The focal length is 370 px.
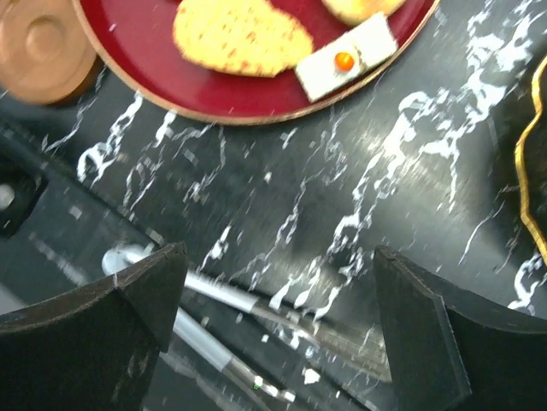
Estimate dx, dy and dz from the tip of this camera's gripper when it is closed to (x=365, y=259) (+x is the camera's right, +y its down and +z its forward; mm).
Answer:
(69, 22, 130)

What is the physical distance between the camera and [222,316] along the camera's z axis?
307mm

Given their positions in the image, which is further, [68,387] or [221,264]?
[221,264]

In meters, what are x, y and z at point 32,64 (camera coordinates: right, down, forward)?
(-0.208, -0.122, 0.333)

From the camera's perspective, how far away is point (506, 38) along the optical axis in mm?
256

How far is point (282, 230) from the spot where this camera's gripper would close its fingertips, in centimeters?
14.4

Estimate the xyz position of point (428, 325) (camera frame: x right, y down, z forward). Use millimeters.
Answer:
(37, 29, 86)

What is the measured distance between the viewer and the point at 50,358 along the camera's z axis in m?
0.069

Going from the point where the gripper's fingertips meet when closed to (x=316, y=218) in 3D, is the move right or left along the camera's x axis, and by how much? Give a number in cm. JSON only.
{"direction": "right", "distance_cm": 3.2}

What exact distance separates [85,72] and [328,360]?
308 millimetres

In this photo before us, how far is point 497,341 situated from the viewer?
2.24 inches

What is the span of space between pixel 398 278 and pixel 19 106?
14.64 inches

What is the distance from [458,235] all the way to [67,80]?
340 mm

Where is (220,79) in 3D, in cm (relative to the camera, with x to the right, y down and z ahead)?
(-4.2, -10.0, 29.7)

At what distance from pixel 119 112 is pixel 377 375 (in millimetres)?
301

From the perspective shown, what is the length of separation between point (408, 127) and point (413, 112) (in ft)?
0.037

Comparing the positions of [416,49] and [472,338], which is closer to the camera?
[472,338]

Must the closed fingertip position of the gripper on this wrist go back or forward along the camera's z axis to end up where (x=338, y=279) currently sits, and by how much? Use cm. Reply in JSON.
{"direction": "forward", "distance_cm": 13.4}

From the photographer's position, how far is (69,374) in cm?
7.5

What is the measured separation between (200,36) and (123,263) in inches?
7.49

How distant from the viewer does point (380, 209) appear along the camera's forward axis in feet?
0.907

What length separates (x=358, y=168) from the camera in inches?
11.02

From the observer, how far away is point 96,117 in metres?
0.329

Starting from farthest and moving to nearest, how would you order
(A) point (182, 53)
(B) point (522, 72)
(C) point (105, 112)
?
(C) point (105, 112) → (A) point (182, 53) → (B) point (522, 72)

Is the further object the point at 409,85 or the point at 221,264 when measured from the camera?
the point at 221,264

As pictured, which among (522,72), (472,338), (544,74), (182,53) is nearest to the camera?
(472,338)

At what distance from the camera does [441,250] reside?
0.875 ft
